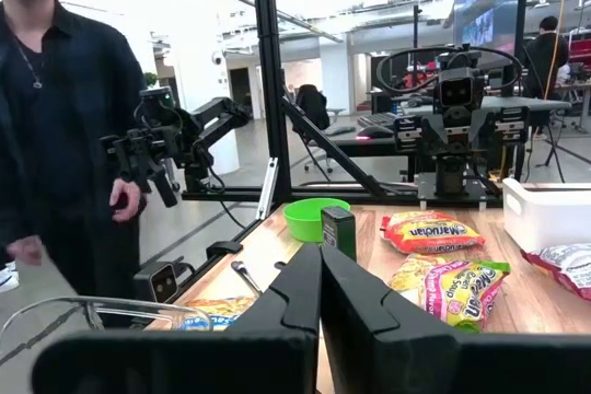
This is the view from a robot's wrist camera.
Q: To approach the packet at pixel 451,288 from its side facing toward the gripper, should you come in from the left or right, in the camera's view?
A: left
Q: Pushing it toward the image centre, which direction does the packet at pixel 451,288 go: right or left?
A: left
